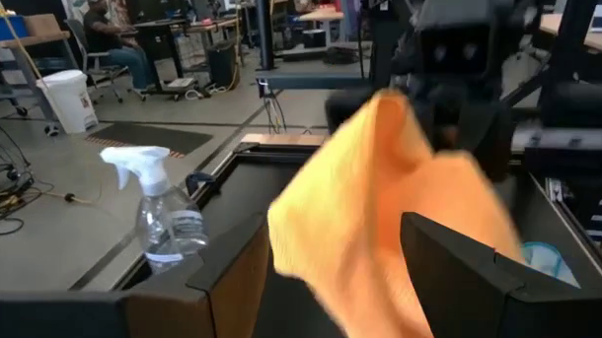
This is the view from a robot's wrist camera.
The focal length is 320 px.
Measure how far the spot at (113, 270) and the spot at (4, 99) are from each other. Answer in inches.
approximately 139 in

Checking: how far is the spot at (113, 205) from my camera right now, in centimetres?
approximately 234 cm

